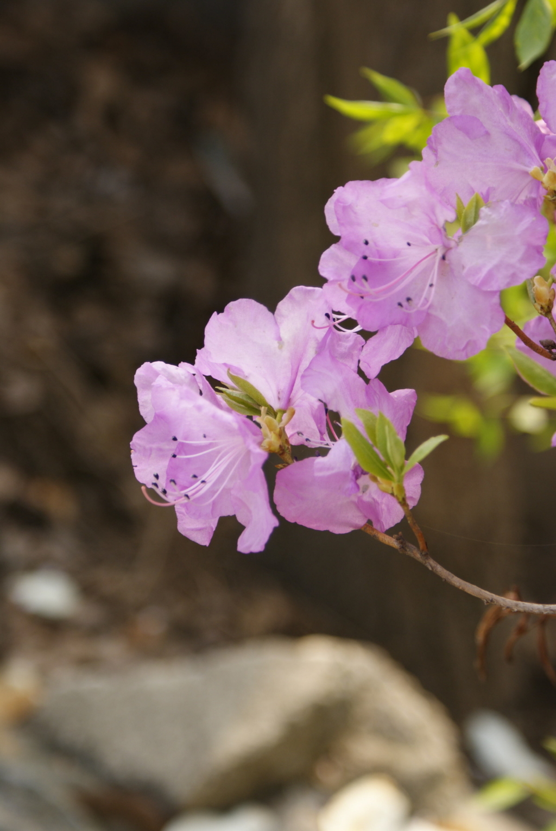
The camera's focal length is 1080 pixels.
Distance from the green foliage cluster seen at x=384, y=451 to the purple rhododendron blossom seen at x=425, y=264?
5.0 cm
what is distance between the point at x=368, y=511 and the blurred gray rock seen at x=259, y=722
54.7 cm
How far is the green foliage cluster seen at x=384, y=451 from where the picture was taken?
27.0 cm
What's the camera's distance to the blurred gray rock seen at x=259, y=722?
78.7 cm
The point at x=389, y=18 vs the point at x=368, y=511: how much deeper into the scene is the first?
56.9 cm
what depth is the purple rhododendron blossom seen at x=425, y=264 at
27.9 cm
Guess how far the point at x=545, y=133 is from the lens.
28.4 cm
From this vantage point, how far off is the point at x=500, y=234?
26.2 cm
